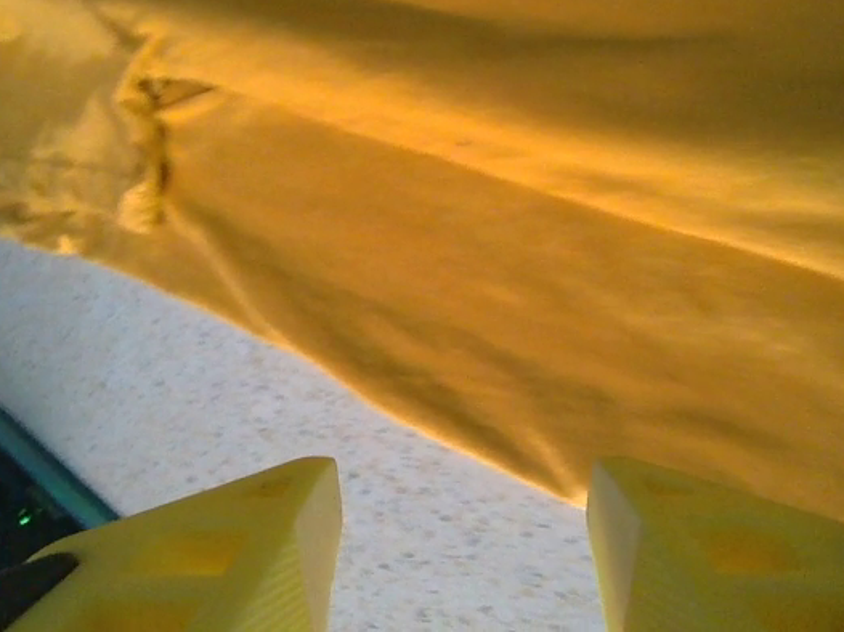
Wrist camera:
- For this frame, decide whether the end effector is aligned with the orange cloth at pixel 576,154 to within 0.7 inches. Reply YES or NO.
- NO
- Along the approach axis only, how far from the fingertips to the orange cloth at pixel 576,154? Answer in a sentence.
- The forward offset of the orange cloth at pixel 576,154 from the gripper's fingertips along the gripper's pointing direction is 0.092 meters.
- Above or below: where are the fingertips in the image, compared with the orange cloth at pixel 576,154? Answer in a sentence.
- In the image, the fingertips are below the orange cloth at pixel 576,154.
